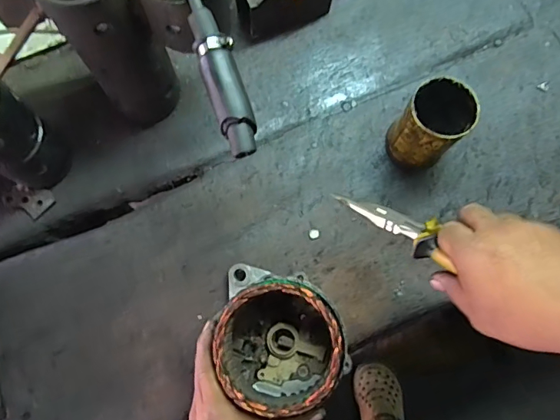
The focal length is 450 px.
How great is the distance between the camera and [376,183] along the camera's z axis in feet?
1.934

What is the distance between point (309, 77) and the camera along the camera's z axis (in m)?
0.617

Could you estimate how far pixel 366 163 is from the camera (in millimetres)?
593

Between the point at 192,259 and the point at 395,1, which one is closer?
the point at 192,259

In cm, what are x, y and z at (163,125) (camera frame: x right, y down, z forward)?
(-15.6, -11.3, 60.5)

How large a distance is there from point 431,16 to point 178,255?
49.0cm

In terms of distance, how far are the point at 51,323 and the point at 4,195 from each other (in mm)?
171

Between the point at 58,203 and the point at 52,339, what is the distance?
0.167m

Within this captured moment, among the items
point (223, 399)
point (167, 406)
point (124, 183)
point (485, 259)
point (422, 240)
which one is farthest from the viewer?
point (124, 183)

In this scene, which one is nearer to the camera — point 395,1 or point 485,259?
point 485,259

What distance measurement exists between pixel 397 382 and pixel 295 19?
1.056m

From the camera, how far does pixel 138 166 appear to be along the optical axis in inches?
23.50

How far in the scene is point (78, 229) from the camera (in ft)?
2.001

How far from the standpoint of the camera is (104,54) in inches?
17.90

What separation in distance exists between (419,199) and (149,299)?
14.47 inches

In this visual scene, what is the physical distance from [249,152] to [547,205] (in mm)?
435

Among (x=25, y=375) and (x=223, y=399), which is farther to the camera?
(x=25, y=375)

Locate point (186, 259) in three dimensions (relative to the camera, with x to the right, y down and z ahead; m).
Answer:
(-0.118, 0.063, 0.576)

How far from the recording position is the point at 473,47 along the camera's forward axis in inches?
24.86

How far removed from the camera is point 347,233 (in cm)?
57.8

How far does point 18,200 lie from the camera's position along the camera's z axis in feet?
1.887

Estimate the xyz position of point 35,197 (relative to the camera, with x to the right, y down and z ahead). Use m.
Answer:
(-0.307, -0.016, 0.576)

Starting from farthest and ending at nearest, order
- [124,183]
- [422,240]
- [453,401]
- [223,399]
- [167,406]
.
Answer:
1. [453,401]
2. [124,183]
3. [167,406]
4. [223,399]
5. [422,240]
